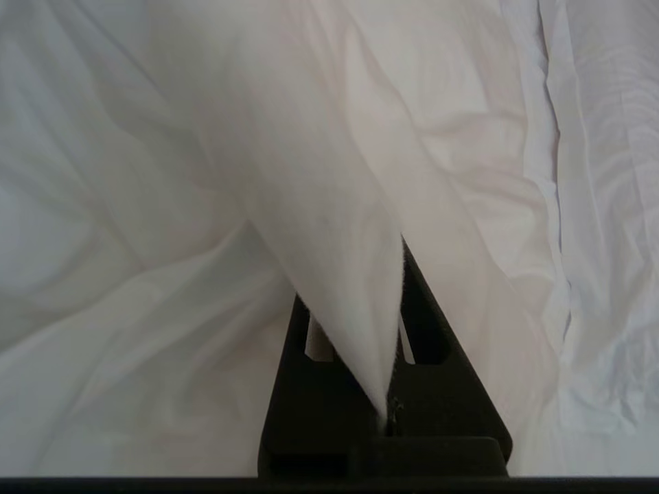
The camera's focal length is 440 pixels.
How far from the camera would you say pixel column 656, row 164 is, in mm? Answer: roughly 566 millimeters
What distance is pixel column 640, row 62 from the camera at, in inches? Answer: roughly 25.8 inches
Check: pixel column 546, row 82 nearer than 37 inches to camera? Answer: yes
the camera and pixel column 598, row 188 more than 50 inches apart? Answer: no
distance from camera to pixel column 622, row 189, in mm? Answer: roughly 559 millimeters
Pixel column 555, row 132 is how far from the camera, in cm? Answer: roughly 65.4 centimeters
